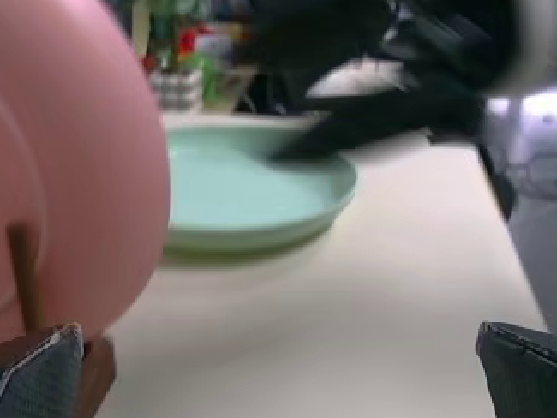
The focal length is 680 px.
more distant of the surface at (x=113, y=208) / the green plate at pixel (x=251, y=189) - the green plate at pixel (x=251, y=189)
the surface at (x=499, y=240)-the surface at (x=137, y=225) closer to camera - the surface at (x=137, y=225)
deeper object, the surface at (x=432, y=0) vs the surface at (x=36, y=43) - the surface at (x=432, y=0)
